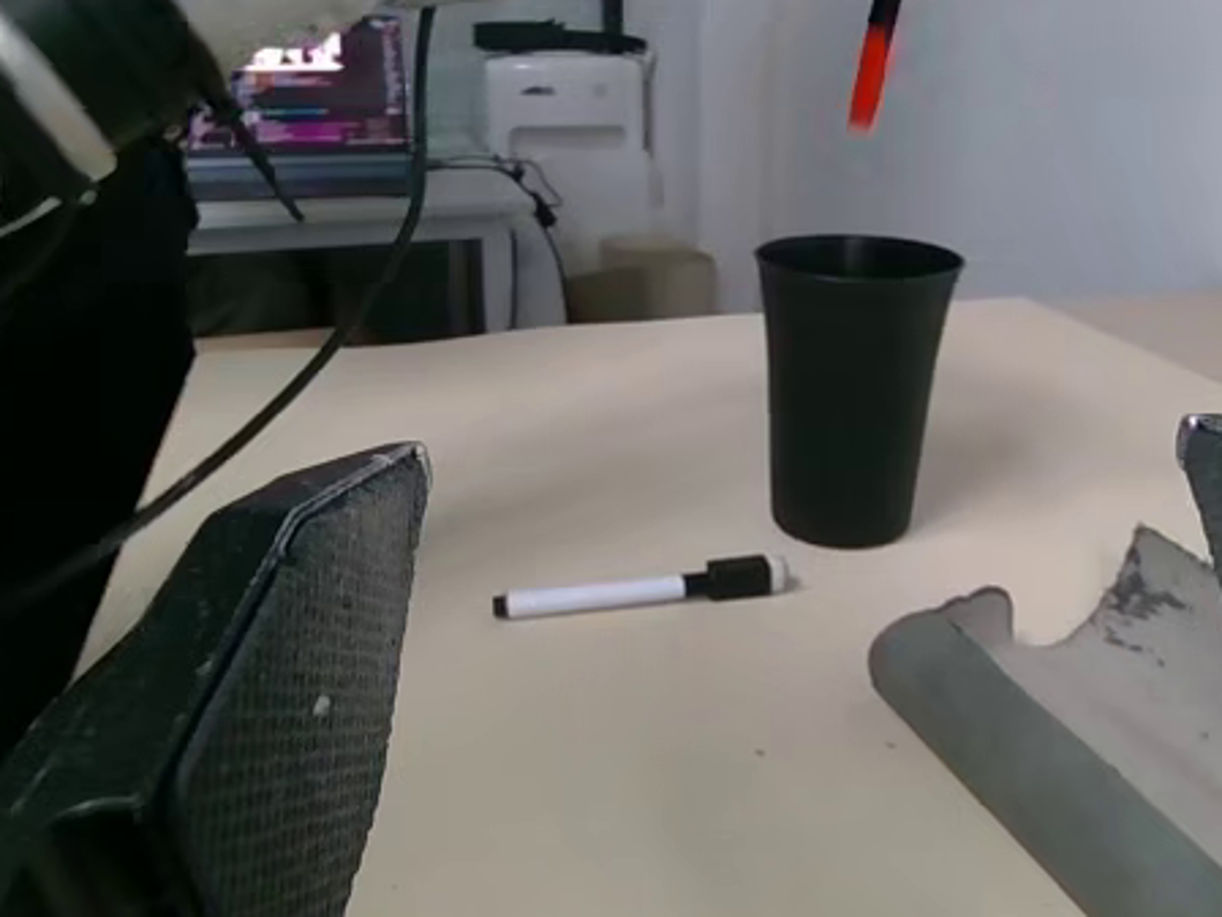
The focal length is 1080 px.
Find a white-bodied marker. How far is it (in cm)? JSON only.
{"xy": [730, 578], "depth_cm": 40.1}
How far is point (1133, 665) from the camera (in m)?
0.360
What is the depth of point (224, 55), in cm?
30.5
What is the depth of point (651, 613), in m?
0.394
